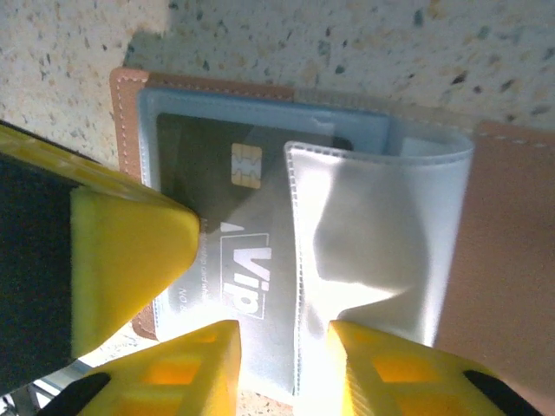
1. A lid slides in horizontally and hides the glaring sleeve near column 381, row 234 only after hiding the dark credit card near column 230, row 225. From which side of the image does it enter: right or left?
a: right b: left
b
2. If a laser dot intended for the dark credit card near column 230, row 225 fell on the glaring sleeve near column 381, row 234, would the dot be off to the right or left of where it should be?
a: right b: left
a
